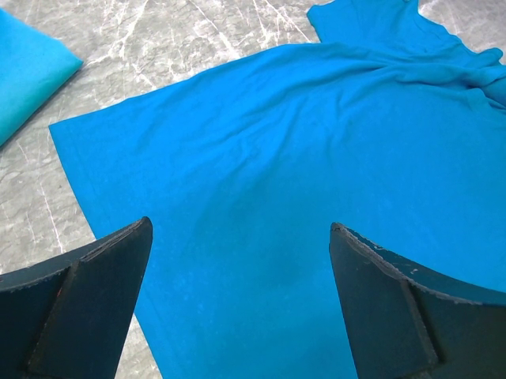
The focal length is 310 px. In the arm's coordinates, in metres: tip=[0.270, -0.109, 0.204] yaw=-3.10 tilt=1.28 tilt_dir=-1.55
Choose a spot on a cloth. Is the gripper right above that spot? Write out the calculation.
Cloth: at (369, 129)
Spot straight below the gripper: (234, 278)
Gap right in the picture ~ 0.168 m
Gap up in the picture ~ 0.189 m
Picture right, in the arm's axes = (cos(yaw), sin(yaw)) = (cos(-3.10), sin(-3.10)) = (-0.999, -0.042)
Picture up, in the arm's axes = (-sin(yaw), cos(yaw)) = (0.042, -0.999)
Move = gap right * picture right + gap up * picture up = 0.168 * (-0.999, -0.042) + 0.189 * (0.042, -0.999) = (-0.160, -0.196) m
New position = tip + move = (0.270, -0.109) + (-0.160, -0.196) = (0.110, -0.305) m
Length of the move = sqrt((-0.160)**2 + (-0.196)**2) = 0.253 m
Lined up (within 0.02 m)? 0.253 >= 0.02, so no
